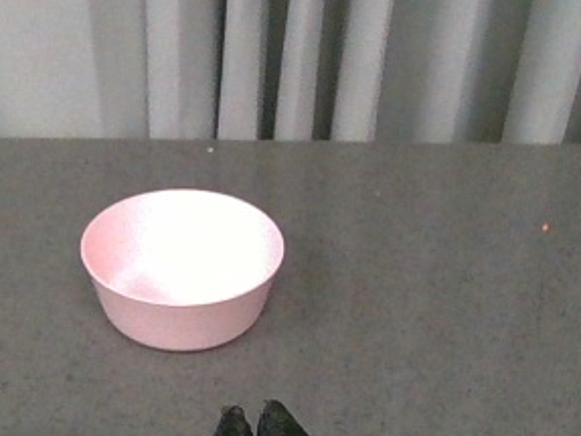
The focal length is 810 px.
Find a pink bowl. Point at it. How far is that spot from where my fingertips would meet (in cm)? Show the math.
Where the fingertips would meet: pixel (250, 426), depth ≈ 10.0 cm
Pink bowl: pixel (179, 260), depth ≈ 52.8 cm
Ahead = object depth - fingertip depth = 52.8 - 10.0 = 42.8 cm
Right of the fingertips ≈ -1.3 cm
Down from the fingertips ≈ -1.2 cm
Straight-line distance = √(ahead² + right² + down²) = √(42.8² + (-1.3)² + (-1.2)²) = 42.8 cm
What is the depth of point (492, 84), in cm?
69.7
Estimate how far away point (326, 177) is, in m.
0.648
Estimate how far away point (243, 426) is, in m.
0.093
